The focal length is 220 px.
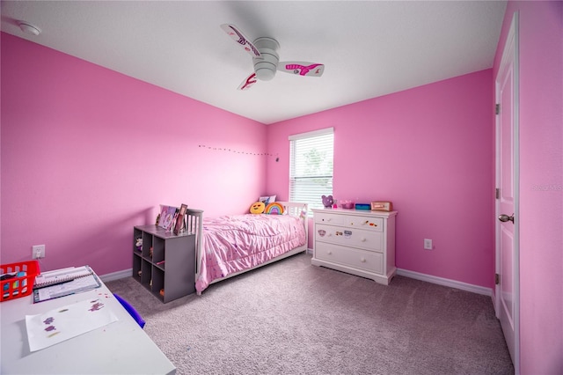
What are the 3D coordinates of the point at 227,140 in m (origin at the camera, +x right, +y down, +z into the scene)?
(-0.93, -0.81, 3.82)

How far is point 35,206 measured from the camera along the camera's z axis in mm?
2141

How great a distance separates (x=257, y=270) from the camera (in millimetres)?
2967

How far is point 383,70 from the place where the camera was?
249cm

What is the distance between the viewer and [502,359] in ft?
4.75

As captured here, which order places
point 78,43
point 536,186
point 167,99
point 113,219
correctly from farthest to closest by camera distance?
point 167,99 > point 113,219 > point 78,43 > point 536,186

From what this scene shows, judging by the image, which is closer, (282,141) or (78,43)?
(78,43)

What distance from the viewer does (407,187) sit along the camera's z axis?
2.88m

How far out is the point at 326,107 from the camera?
361 centimetres

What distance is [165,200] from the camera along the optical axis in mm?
3031

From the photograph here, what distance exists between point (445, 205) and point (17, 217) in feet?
14.5

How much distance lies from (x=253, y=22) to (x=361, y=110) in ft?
6.76

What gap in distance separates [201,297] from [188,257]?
42 cm

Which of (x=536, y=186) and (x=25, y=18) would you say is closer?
(x=536, y=186)

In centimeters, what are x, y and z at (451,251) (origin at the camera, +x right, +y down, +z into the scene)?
(197, 74, 257)

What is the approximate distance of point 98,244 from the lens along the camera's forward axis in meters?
2.47

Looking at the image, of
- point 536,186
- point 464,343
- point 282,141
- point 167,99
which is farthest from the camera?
point 282,141

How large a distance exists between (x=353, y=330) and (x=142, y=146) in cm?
304

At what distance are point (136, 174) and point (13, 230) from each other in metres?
1.12

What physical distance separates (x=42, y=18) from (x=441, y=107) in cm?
398

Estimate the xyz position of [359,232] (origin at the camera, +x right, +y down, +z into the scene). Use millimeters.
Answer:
(978, 569, 2787)

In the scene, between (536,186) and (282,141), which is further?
(282,141)

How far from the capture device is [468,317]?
1919 millimetres
